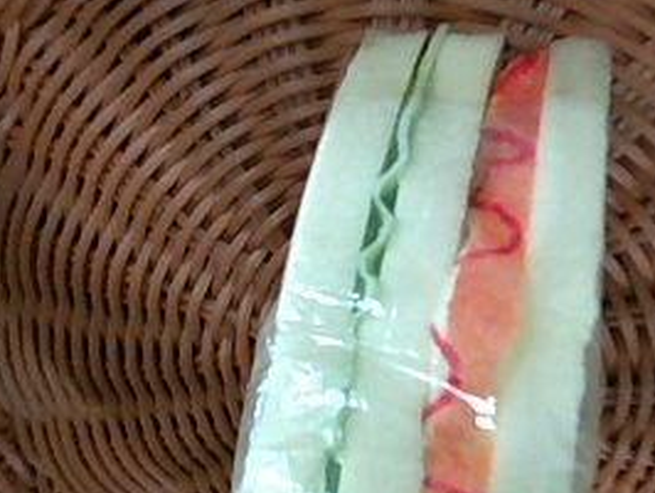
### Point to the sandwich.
column 419, row 442

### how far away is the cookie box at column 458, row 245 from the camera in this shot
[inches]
I can't see the cookie box here.

